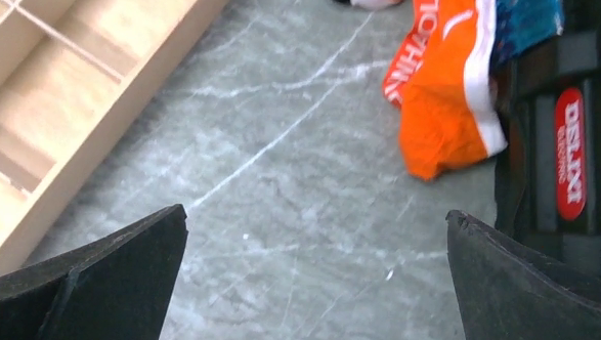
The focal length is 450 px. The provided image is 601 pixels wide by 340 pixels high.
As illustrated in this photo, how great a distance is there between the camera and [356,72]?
0.41 metres

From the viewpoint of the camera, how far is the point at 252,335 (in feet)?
1.24

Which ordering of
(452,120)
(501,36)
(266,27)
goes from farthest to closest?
(266,27), (452,120), (501,36)

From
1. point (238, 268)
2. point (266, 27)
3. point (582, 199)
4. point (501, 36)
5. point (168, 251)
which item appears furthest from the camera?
point (266, 27)

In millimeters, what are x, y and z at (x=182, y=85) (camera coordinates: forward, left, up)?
(408, 106, 76)

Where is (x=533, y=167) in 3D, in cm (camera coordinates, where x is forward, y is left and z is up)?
(28.5, -15.5, 0.2)

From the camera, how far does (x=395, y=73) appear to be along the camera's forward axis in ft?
1.34

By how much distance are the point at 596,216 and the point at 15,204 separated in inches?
17.17

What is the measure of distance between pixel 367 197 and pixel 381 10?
18.0 cm

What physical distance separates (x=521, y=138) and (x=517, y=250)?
0.738ft

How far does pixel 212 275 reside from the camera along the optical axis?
1.261 ft

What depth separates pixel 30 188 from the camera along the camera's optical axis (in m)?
0.36

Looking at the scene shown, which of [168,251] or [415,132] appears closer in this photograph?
[168,251]

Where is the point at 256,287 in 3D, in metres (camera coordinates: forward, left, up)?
(0.383, 0.037, -0.100)

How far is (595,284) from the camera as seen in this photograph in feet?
0.26

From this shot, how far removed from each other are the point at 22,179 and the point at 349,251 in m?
0.27

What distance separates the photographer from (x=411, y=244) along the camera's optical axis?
389mm

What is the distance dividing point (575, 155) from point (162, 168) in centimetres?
31.9

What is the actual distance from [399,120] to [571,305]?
345mm

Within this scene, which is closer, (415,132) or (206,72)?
(415,132)

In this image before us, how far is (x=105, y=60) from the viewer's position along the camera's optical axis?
410mm

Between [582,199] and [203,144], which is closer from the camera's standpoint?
[582,199]

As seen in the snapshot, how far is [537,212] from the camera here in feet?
0.91
